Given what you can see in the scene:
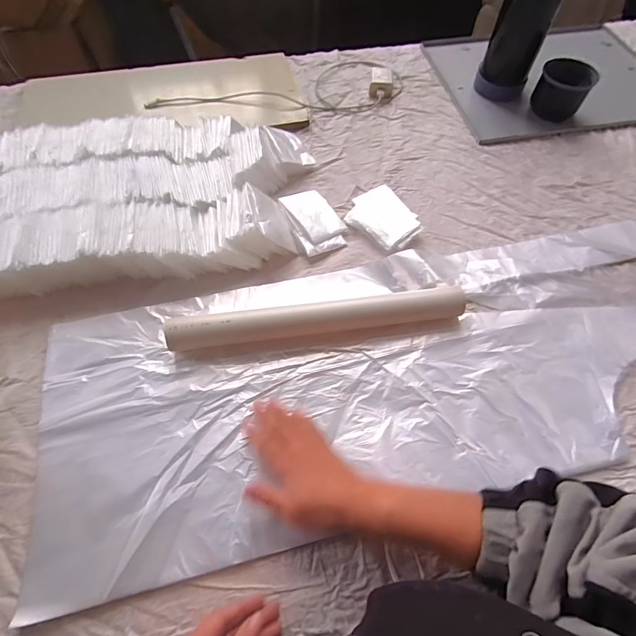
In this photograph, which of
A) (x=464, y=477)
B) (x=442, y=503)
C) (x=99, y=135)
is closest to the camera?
(x=442, y=503)

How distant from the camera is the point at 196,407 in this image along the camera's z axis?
42.9 centimetres

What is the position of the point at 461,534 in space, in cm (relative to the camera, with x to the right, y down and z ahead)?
(11.6, 17.4, 30.3)

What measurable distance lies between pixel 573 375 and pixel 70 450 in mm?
572

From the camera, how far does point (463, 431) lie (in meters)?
0.420

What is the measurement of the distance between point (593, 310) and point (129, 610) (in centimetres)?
61.0

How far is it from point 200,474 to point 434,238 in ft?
1.451

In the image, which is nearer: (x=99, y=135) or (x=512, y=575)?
(x=512, y=575)

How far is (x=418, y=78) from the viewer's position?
0.756 m

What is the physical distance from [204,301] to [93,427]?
191mm

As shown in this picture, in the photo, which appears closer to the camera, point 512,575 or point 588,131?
point 512,575

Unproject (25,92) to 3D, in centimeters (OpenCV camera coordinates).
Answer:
(-54.6, -42.2, 70.5)

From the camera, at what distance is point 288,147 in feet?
2.034

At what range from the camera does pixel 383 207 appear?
0.580 m

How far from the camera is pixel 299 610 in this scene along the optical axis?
346mm

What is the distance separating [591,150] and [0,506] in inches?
37.63

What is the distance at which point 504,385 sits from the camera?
446mm

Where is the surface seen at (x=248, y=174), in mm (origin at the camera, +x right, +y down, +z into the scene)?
(-102, -212, 556)

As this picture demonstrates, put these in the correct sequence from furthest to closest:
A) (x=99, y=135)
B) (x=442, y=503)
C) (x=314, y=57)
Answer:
(x=314, y=57)
(x=99, y=135)
(x=442, y=503)

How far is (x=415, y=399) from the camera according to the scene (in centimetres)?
43.8

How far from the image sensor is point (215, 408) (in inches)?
16.88

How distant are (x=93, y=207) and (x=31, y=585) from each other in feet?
1.366

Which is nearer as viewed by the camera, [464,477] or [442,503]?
[442,503]
